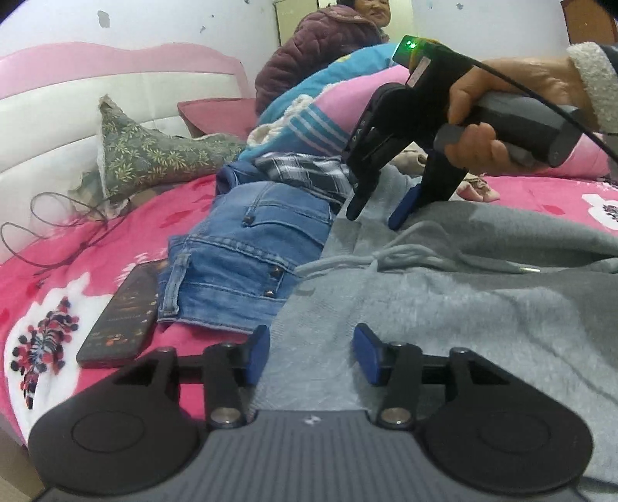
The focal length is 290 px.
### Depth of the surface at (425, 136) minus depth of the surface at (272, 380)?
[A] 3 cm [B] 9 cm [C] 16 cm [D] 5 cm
B

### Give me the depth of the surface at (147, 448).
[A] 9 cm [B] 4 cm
B

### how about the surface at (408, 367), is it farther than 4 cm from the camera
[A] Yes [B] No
A

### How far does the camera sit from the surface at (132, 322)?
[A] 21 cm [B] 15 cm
A

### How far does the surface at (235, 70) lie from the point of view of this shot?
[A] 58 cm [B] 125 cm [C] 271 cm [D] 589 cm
B

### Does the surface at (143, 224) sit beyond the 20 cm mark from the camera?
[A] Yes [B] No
A

